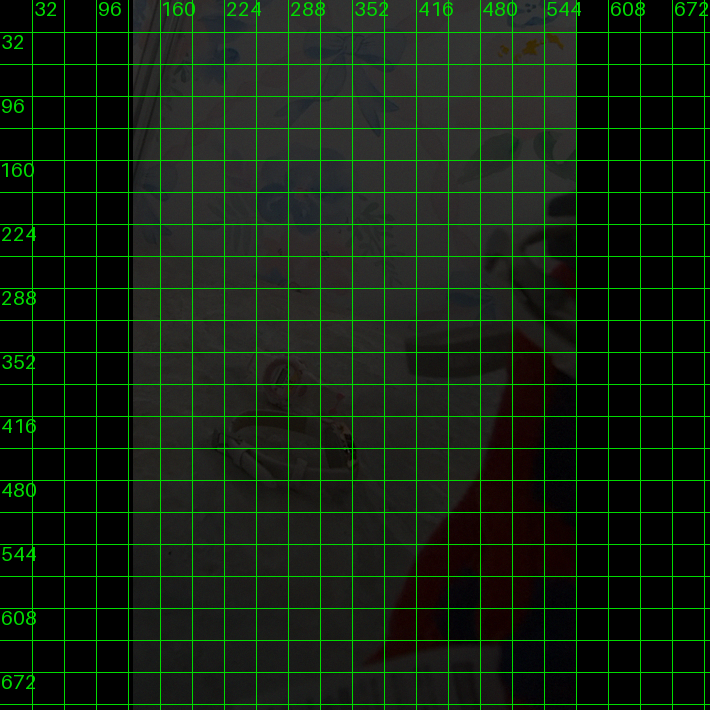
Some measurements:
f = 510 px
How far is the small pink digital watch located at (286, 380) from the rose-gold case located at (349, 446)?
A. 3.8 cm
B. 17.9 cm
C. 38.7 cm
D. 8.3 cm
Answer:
D
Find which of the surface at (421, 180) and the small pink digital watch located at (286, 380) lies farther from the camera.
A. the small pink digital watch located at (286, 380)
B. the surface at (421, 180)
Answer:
B
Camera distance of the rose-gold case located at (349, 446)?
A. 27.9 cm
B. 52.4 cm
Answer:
A
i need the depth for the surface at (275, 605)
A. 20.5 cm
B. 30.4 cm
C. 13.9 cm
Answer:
A
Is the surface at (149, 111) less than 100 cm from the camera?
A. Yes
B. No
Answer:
A
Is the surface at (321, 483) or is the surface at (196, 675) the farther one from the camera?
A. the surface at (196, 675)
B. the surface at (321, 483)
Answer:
B
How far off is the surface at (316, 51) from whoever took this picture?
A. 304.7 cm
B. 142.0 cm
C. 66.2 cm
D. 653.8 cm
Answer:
C
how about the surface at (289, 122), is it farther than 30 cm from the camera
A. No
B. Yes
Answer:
B
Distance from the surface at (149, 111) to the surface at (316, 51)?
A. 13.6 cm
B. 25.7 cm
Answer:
B
